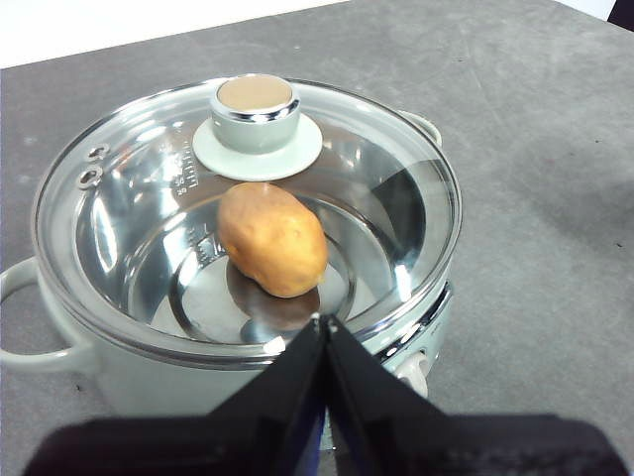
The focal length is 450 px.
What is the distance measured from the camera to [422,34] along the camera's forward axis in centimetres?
74.9

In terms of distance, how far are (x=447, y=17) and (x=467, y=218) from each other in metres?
0.521

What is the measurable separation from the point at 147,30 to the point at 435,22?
0.476 meters

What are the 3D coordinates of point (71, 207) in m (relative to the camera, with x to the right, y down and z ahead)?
(-0.141, -0.017, 0.252)

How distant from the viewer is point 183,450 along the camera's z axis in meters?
0.053

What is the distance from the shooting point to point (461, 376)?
33.4cm

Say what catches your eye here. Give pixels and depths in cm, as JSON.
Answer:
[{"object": "potato", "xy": [271, 239], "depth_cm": 28.5}, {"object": "lid", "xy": [247, 213], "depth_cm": 29.4}]

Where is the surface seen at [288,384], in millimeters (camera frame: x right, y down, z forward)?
(-7, 29, 90)

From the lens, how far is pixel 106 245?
0.268 m

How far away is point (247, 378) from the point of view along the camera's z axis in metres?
0.193

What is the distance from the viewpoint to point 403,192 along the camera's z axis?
1.029ft

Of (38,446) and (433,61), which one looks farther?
(433,61)

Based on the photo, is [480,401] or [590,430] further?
[480,401]

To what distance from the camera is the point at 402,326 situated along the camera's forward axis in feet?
0.705

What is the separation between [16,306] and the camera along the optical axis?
366 mm

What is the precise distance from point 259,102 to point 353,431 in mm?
182

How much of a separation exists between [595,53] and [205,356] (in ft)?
2.632

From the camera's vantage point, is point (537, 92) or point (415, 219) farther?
point (537, 92)
